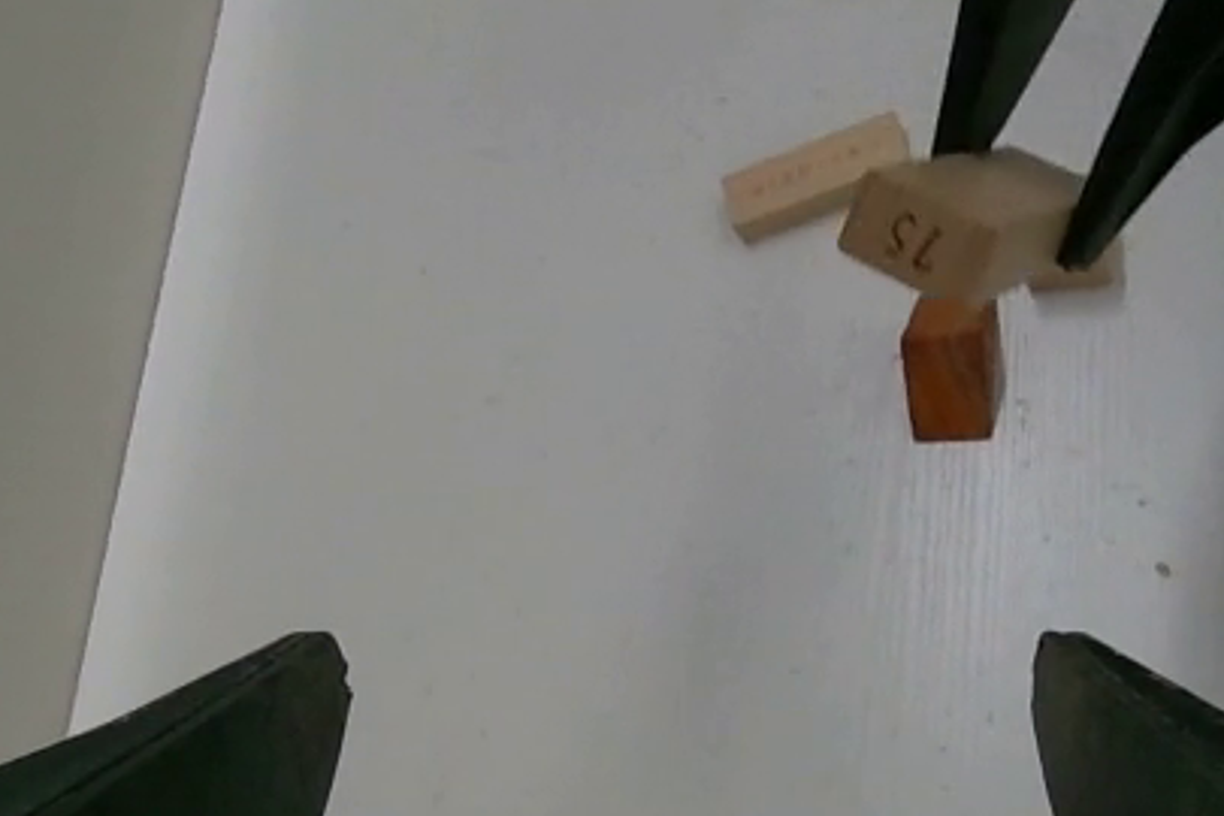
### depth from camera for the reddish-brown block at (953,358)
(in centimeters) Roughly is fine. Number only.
42

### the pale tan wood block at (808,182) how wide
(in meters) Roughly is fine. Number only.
0.03

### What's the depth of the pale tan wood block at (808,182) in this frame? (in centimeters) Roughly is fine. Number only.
47

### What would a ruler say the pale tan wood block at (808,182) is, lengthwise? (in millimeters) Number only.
76

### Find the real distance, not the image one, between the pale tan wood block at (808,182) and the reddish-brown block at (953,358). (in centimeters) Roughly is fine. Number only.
10

